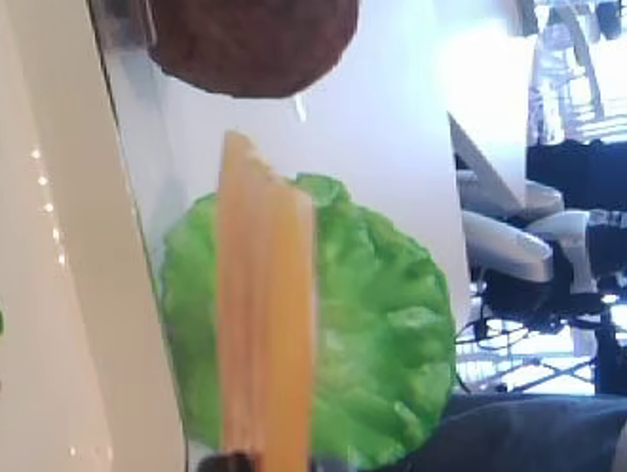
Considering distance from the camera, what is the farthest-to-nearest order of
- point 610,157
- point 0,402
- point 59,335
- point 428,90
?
1. point 610,157
2. point 428,90
3. point 59,335
4. point 0,402

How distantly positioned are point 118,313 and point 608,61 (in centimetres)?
163.7

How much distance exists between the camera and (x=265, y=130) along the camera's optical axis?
43.4 centimetres

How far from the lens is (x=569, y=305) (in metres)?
1.385

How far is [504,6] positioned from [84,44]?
867 millimetres

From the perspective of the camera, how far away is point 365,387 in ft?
1.107

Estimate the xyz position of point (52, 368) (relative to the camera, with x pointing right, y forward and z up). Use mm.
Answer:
(-82, 286, -41)

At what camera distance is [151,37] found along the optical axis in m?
0.303

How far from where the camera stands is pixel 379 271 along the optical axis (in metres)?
0.326

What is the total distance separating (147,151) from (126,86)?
2.6cm

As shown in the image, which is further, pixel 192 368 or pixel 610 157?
pixel 610 157

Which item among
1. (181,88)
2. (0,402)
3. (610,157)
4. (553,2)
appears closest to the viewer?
(0,402)

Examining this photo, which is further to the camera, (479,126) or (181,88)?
(479,126)

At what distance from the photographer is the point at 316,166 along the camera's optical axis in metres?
0.485

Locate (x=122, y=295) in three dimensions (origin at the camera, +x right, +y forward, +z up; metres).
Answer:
(-0.062, 0.297, -0.019)

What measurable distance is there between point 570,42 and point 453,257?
1024 millimetres

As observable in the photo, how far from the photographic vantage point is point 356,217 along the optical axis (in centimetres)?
32.4

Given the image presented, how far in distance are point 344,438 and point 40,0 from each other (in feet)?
0.606

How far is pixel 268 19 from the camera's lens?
31.4 cm

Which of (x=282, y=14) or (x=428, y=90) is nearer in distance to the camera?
(x=282, y=14)

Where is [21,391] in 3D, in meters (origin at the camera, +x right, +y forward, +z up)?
(-0.087, 0.273, -0.046)

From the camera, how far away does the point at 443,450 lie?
615 millimetres

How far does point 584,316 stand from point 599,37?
571 millimetres
